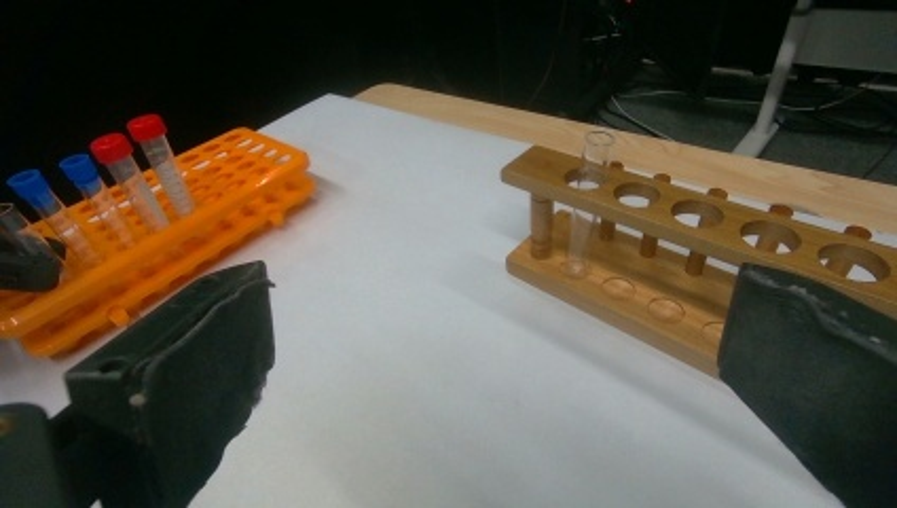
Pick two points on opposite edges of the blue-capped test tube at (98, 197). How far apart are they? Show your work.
True span ≈ 6.8 cm
Endpoints: (72, 158), (130, 244)
Span in the image = sqrt((130 - 72)^2 + (244 - 158)^2) = 104 px
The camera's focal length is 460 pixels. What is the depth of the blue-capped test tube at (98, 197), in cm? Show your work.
Depth = focal length * true span / span in the image = 460 * 6.8 / 104 = 30.1 cm
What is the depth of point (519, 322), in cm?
29.1
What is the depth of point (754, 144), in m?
1.451
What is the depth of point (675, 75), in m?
1.690
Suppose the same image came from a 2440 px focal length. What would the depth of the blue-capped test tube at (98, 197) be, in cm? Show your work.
Depth = focal length * true span / span in the image = 2440 * 6.8 / 104 = 159.5 cm
